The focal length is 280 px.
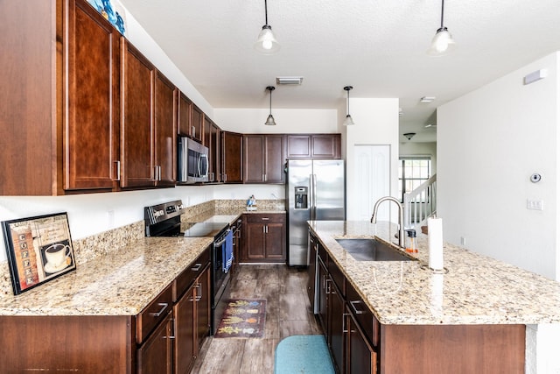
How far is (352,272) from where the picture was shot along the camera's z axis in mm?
1469

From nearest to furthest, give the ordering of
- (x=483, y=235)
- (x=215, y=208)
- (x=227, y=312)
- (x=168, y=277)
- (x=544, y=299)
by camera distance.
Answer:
(x=544, y=299) < (x=168, y=277) < (x=227, y=312) < (x=483, y=235) < (x=215, y=208)

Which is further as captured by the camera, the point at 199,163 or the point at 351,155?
the point at 351,155

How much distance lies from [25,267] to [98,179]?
19.2 inches

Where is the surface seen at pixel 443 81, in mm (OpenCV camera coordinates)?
(2199, -1415, 3789)

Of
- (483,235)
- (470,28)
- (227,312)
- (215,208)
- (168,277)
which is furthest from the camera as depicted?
(215,208)

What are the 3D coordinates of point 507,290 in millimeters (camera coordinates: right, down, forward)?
(1004, 455, 1238)

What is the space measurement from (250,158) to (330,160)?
1366 millimetres

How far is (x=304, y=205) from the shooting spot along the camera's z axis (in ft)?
14.8

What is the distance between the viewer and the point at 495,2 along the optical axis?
82.1 inches

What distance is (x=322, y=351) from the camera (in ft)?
7.50

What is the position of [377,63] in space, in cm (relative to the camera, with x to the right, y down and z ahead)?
(111, -140, 319)

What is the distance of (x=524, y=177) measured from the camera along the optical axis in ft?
10.9

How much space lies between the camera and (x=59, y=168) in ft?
3.67

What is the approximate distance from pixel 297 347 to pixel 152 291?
154 centimetres

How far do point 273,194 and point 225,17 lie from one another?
11.0ft

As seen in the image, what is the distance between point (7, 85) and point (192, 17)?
1568mm

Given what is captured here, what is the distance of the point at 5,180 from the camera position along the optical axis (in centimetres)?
112

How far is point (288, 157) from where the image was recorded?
15.9 ft

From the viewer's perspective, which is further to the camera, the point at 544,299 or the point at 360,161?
the point at 360,161

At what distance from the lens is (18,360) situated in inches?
45.3

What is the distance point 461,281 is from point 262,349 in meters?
1.68

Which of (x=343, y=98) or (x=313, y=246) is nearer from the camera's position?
(x=313, y=246)
